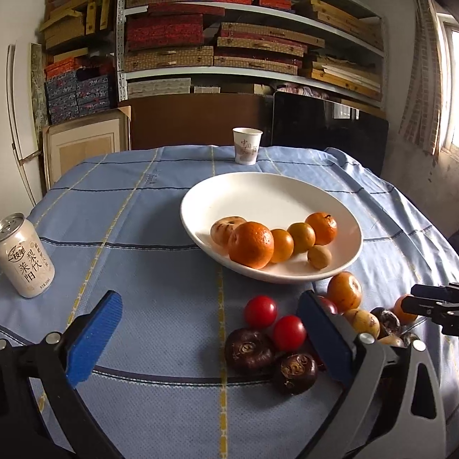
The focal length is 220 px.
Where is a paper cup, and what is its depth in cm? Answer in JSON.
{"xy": [247, 145], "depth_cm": 48.6}
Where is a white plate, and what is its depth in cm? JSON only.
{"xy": [231, 198], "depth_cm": 35.9}
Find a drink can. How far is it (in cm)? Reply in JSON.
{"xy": [23, 256], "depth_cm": 16.9}
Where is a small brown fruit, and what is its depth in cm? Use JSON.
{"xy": [319, 257], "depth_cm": 22.1}
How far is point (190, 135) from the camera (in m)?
1.236
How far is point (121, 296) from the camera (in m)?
0.215
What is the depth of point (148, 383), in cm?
14.3
